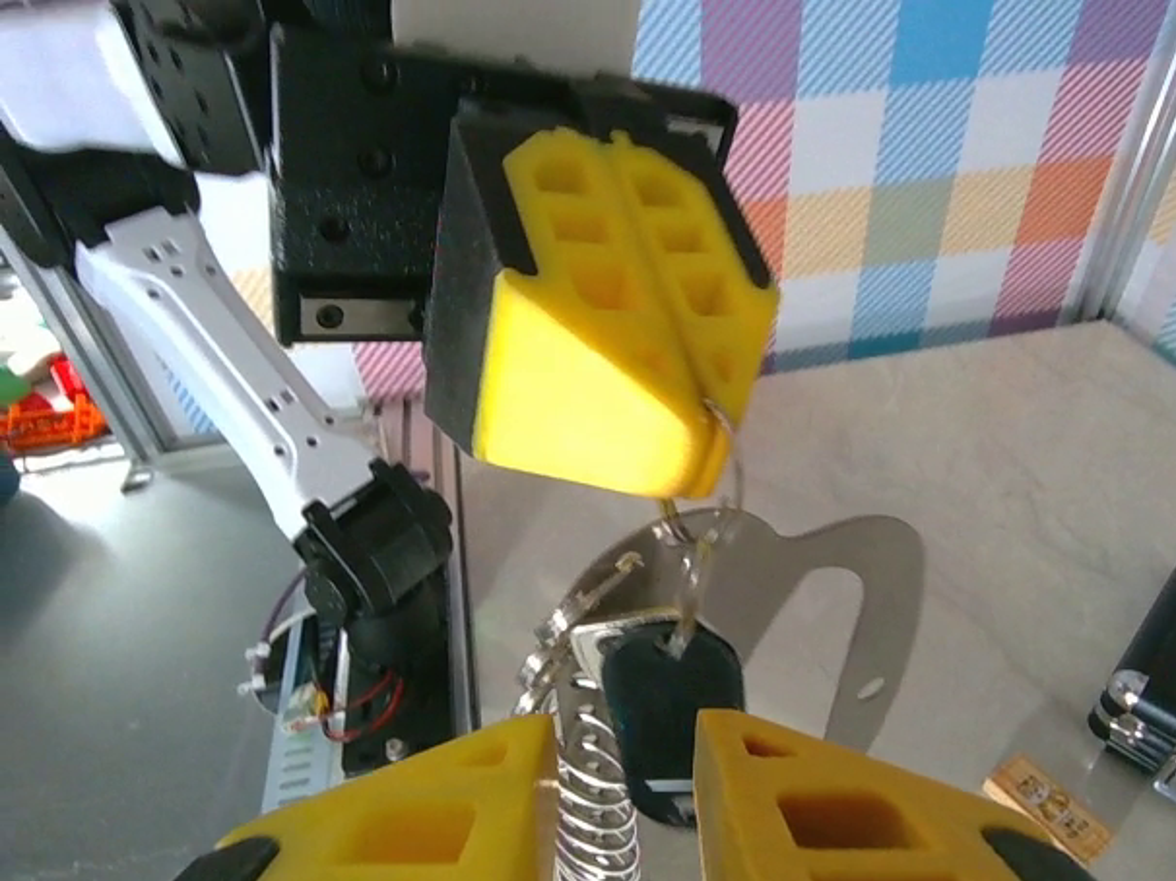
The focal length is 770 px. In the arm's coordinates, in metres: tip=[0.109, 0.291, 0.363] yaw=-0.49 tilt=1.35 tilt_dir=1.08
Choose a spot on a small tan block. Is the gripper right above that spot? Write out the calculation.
Small tan block: at (1045, 806)
Spot straight below the gripper: below the picture
Gap right in the picture ~ 0.226 m
Gap up in the picture ~ 0.159 m
Picture right, in the arm's axes = (cos(yaw), sin(yaw)) = (cos(-0.49), sin(-0.49)) = (0.882, -0.471)
Picture up, in the arm's axes = (-sin(yaw), cos(yaw)) = (0.471, 0.882)
Move = gap right * picture right + gap up * picture up = 0.226 * (0.882, -0.471) + 0.159 * (0.471, 0.882) = (0.274, 0.034) m
Target = tip + move = (0.109, 0.291) + (0.274, 0.034) = (0.383, 0.325) m
Distance to move = sqrt(0.274**2 + 0.034**2) = 0.276 m
Lined up (within 0.02 m)? 0.276 >= 0.02, so no
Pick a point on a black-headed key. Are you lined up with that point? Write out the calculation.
Black-headed key: at (670, 699)
Spot straight below the gripper: below the picture
Gap right in the picture ~ 0.006 m
Gap up in the picture ~ 0.014 m
Picture right, in the arm's axes = (cos(yaw), sin(yaw)) = (cos(-0.49), sin(-0.49)) = (0.882, -0.471)
Picture up, in the arm's axes = (-sin(yaw), cos(yaw)) = (0.471, 0.882)
Move = gap right * picture right + gap up * picture up = 0.006 * (0.882, -0.471) + 0.014 * (0.471, 0.882) = (0.012, 0.010) m
Target = tip + move = (0.109, 0.291) + (0.012, 0.010) = (0.121, 0.301) m
Distance to move = sqrt(0.012**2 + 0.010**2) = 0.016 m
Lined up (within 0.02 m)? 0.016 < 0.02, so yes
